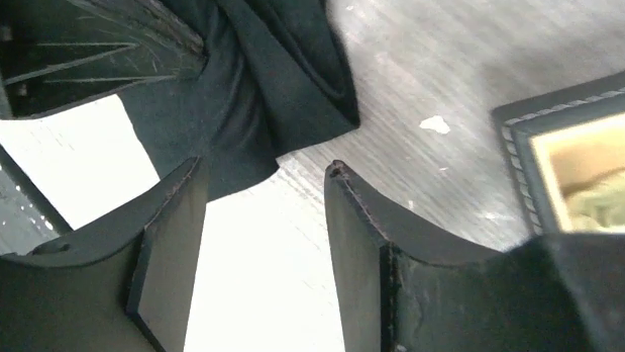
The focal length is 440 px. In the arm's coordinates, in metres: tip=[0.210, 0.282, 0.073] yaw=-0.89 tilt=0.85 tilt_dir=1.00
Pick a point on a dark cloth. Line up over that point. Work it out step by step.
Dark cloth: pixel (269, 100)
Spot straight below the gripper: (304, 146)
Offset right in the picture ≈ -0.014 m
Offset up in the picture ≈ 0.021 m
Picture right, in the arm's axes = (cos(yaw), sin(yaw)) = (cos(-0.89), sin(-0.89)) = (0.629, -0.777)
Picture up, in the arm's axes = (-sin(yaw), cos(yaw)) = (0.777, 0.629)
Move = offset right × picture right + offset up × picture up = -0.014 × (0.629, -0.777) + 0.021 × (0.777, 0.629) = (0.008, 0.024) m
Goal = tip + move = (0.210, 0.282) + (0.008, 0.024) = (0.218, 0.306) m
Length of the move = √(0.008² + 0.024²) = 0.025 m
Already lined up (within 0.02 m)? 0.025 ≥ 0.02, so no
